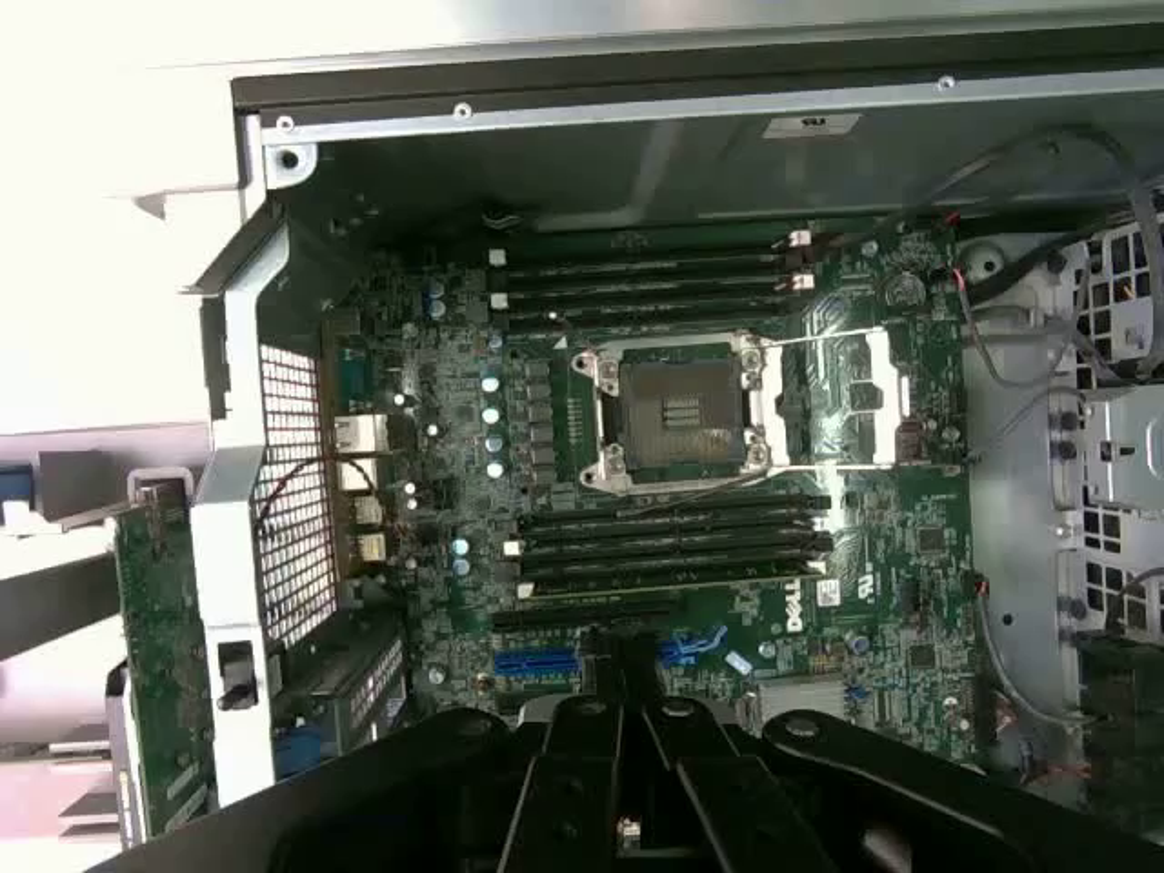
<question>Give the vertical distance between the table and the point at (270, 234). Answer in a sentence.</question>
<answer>It's 153 millimetres up.</answer>
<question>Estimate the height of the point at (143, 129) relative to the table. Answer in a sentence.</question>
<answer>Its height is 168 millimetres.</answer>
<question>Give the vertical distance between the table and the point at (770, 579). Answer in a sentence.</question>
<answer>It's 19 millimetres up.</answer>
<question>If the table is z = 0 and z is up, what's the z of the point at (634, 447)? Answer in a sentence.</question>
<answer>Its height is 20 millimetres.</answer>
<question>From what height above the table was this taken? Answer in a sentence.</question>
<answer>It's 369 millimetres up.</answer>
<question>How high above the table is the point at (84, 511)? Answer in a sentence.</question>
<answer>It's 19 millimetres up.</answer>
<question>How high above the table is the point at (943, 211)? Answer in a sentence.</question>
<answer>It's 21 millimetres up.</answer>
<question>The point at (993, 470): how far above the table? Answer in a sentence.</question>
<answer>Its height is 0 millimetres.</answer>
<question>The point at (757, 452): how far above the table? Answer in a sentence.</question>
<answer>It's 21 millimetres up.</answer>
